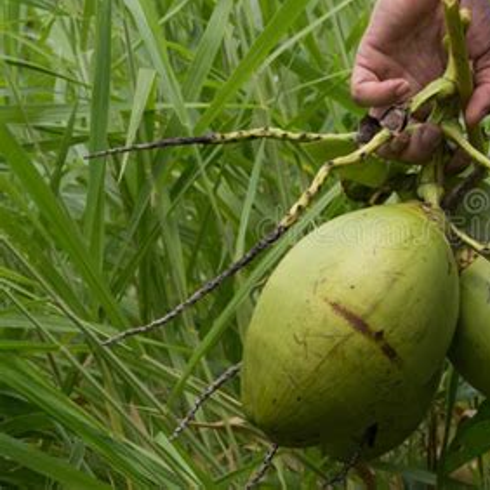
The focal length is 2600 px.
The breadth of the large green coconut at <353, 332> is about 0.14 metres.
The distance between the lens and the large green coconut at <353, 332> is 1.82 metres.
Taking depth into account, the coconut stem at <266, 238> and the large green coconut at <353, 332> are 0.09 metres apart.
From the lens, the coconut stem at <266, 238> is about 1.84 metres away.
